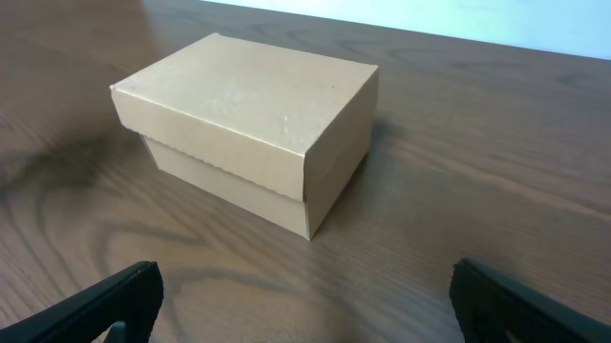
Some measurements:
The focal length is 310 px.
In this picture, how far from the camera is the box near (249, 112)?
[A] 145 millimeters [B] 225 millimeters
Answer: [B] 225 millimeters
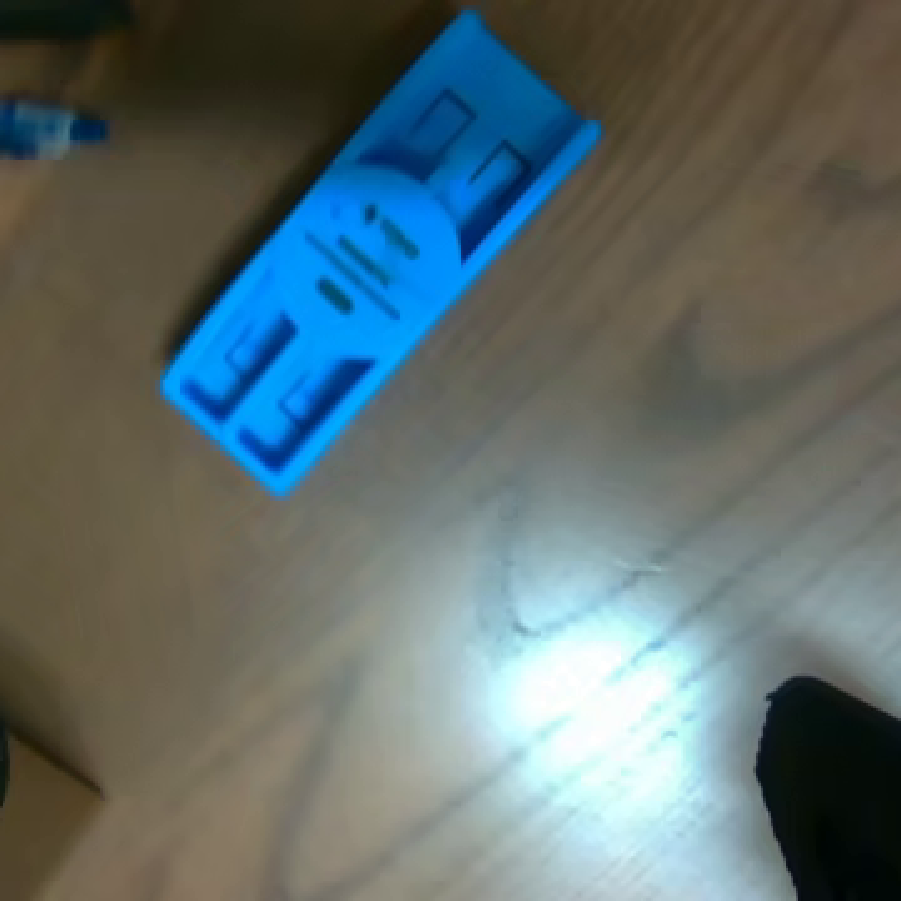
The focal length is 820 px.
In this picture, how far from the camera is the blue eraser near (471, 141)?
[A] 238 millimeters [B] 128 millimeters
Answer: [A] 238 millimeters
